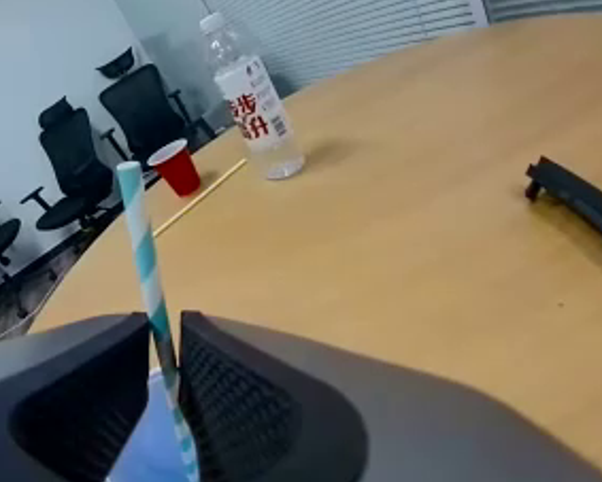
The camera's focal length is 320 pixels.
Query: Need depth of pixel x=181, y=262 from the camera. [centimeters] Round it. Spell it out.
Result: thirty-seven centimetres
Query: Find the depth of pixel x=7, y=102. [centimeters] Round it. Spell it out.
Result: one hundred fifty-seven centimetres
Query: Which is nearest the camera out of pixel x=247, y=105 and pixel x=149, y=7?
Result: pixel x=247, y=105
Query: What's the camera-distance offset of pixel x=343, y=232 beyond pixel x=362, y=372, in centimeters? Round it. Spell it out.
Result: twenty-two centimetres
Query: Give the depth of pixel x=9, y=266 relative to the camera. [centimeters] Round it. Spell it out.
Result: two hundred three centimetres
